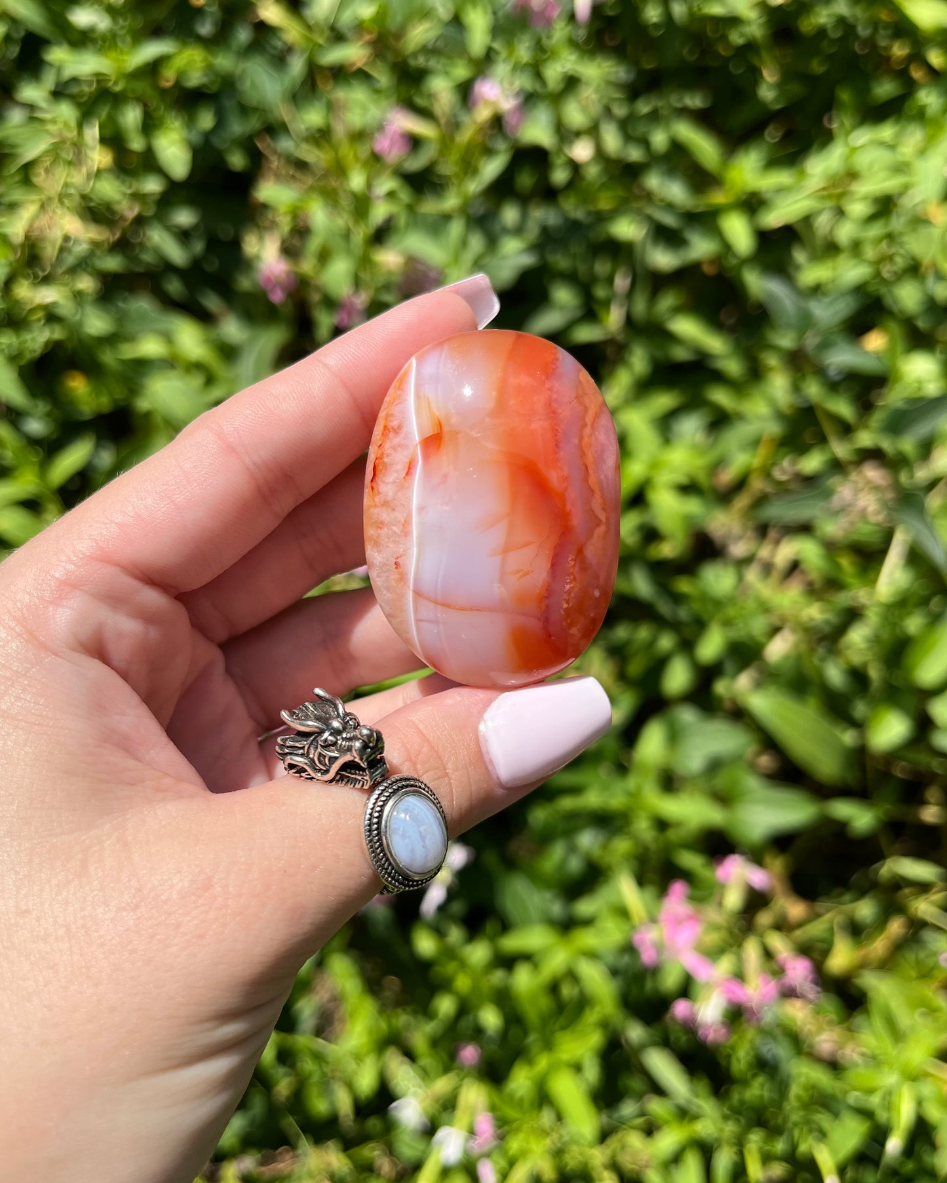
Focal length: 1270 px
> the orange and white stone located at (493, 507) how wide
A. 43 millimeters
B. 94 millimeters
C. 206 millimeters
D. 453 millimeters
A
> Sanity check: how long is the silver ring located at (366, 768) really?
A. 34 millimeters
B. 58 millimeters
A
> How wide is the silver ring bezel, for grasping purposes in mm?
13 millimeters
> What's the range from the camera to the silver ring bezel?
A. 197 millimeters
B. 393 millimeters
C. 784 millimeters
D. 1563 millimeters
A
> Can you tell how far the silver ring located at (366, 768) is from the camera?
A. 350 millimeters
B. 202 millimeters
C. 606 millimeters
B
